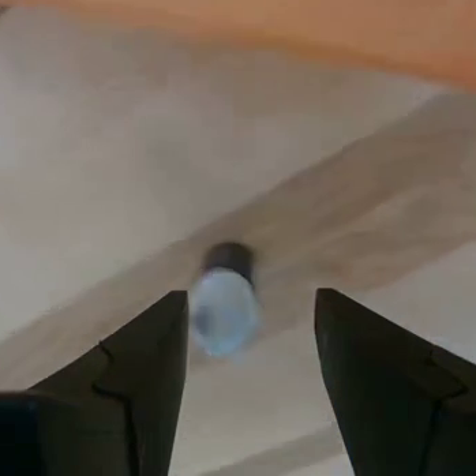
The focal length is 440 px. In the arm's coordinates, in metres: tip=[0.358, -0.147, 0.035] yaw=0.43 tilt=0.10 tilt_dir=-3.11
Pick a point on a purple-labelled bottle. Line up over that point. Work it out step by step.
Purple-labelled bottle: at (222, 298)
Going straight down, the gripper lands at: (256, 251)
Gap right in the picture ~ -0.010 m
Gap up in the picture ~ -0.004 m
Picture right, in the arm's axes = (cos(yaw), sin(yaw)) = (cos(0.43), sin(0.43)) = (0.909, 0.417)
Picture up, in the arm's axes = (-sin(yaw), cos(yaw)) = (-0.417, 0.909)
Move = gap right * picture right + gap up * picture up = -0.010 * (0.909, 0.417) + (-0.004) * (-0.417, 0.909) = (-0.007, -0.008) m
Goal = tip + move = (0.358, -0.147) + (-0.007, -0.008) = (0.351, -0.155) m
Distance to move = sqrt((-0.007)**2 + (-0.008)**2) = 0.011 m
Already lined up (within 0.02 m)? 0.011 < 0.02, so yes
